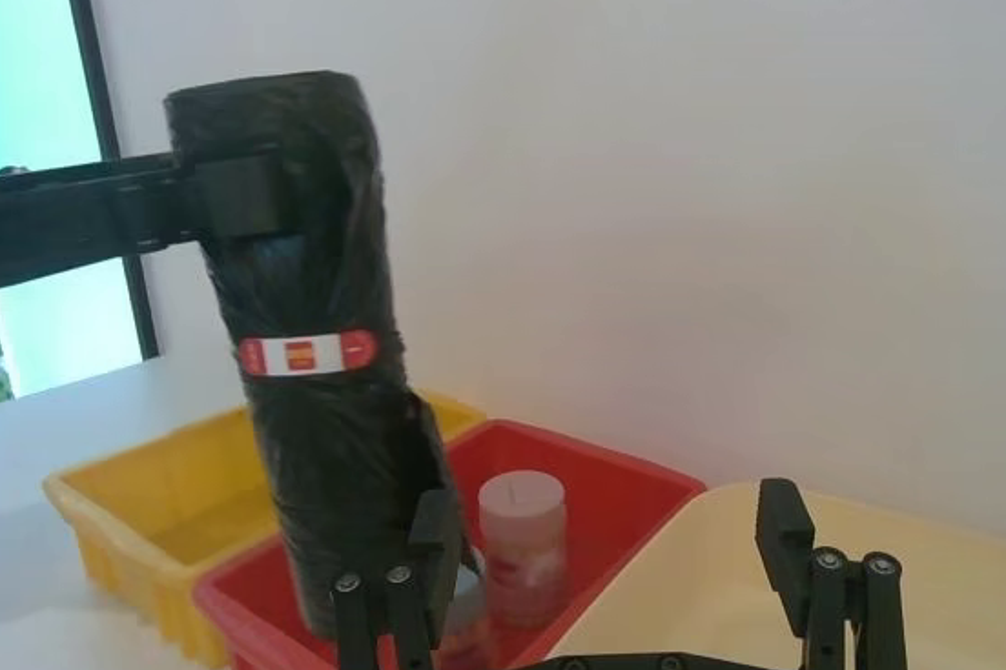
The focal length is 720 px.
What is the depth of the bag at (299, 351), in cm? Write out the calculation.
Actual size ≈ 4.3 cm
Opposite edges: (242, 367), (394, 325)
Size in pixels = √((394 - 242)² + (367 - 325)²) = 158 px
Distance = focal length × actual size / size in pixels = 720 × 4.3 / 158 = 19.6 cm
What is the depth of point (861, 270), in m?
0.43
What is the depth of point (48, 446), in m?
0.64
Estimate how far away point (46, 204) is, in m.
0.16
